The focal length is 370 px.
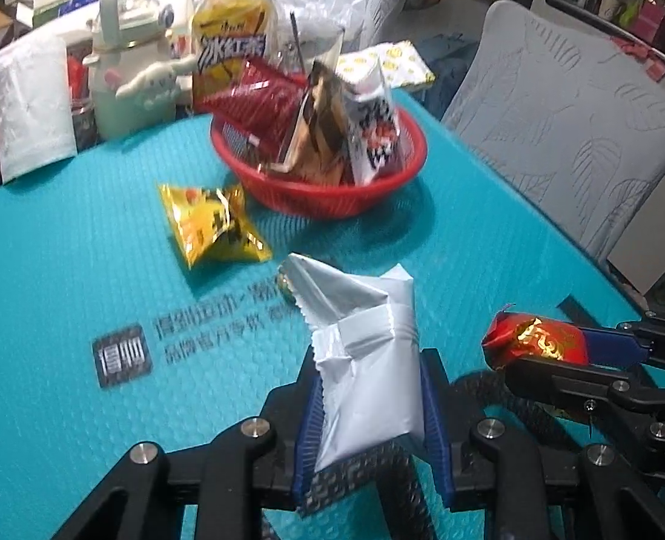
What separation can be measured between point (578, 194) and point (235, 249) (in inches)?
21.47

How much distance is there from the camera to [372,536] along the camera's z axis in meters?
0.153

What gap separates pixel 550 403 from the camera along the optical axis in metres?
0.118

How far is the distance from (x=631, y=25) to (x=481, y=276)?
1586 mm

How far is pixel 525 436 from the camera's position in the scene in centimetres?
7.0

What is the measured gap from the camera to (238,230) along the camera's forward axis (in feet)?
0.813

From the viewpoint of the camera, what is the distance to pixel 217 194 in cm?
25.1

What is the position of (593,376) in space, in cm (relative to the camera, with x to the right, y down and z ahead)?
(9.4, 4.0, 10.7)

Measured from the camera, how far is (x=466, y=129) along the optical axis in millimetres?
632

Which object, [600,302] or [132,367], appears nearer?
[132,367]

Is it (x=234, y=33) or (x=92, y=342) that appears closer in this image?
(x=92, y=342)

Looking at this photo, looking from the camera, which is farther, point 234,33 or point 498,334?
point 234,33

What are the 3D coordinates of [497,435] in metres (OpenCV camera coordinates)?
(0.036, 0.038, 0.072)

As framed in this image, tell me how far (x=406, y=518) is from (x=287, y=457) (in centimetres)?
13.2

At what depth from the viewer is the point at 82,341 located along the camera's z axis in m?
0.201

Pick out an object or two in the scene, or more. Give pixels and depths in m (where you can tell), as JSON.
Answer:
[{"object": "drink bottle", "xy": [232, 29], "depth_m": 0.319}, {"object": "yellow snack packet", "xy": [214, 229], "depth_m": 0.240}, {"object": "red basket", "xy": [323, 198], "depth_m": 0.254}, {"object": "cream kettle-shaped bottle", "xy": [129, 65], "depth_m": 0.279}, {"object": "white pouch", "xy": [32, 114]}, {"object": "teal mat", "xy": [38, 307]}]

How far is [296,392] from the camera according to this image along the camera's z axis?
95mm

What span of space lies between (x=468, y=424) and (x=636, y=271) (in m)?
1.827
